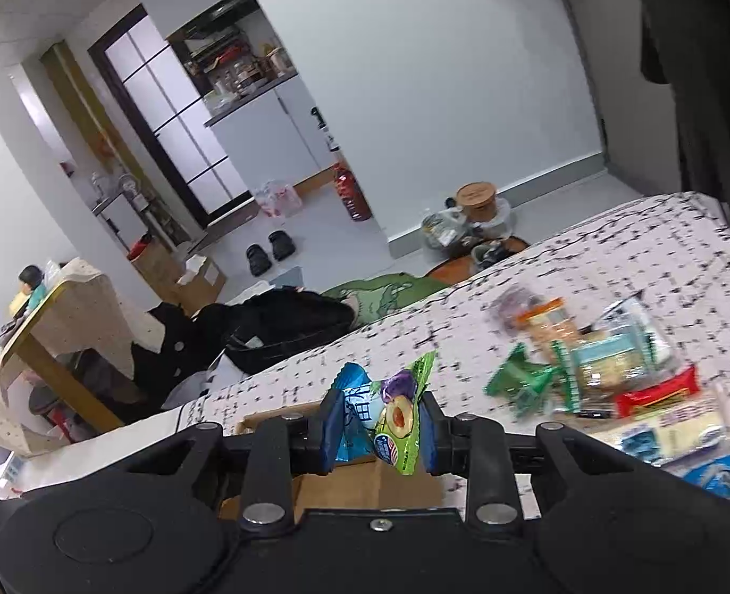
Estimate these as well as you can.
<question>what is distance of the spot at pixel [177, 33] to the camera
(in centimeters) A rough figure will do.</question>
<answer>about 202 centimeters</answer>
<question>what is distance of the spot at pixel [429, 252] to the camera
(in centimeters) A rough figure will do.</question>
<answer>about 142 centimeters</answer>
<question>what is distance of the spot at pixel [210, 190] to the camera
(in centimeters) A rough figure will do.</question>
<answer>about 307 centimeters</answer>
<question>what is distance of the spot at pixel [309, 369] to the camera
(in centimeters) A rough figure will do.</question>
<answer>about 49 centimeters</answer>
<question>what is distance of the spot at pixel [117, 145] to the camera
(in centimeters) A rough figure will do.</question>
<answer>about 263 centimeters</answer>
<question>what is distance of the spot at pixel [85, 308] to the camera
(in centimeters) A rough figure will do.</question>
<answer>about 94 centimeters</answer>
